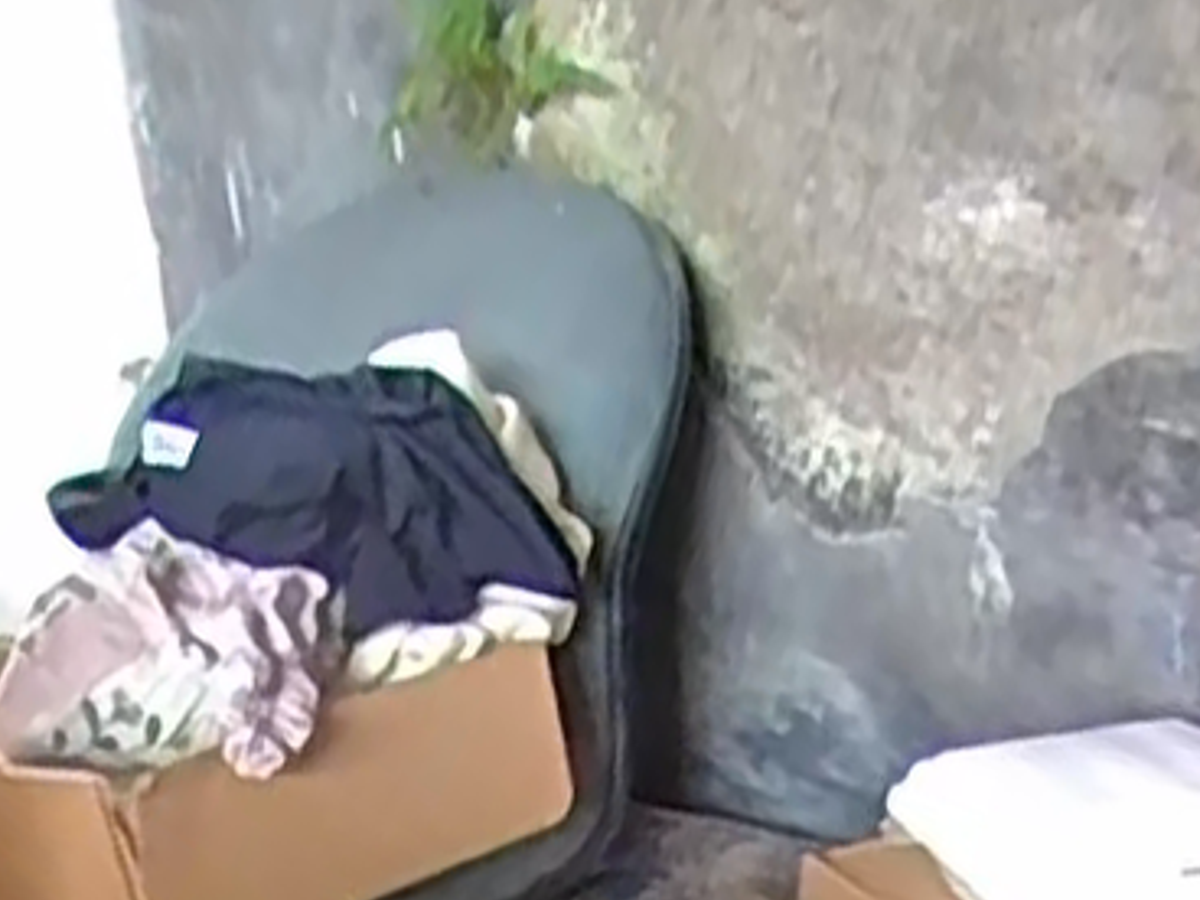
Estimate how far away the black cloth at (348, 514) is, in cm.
99.1
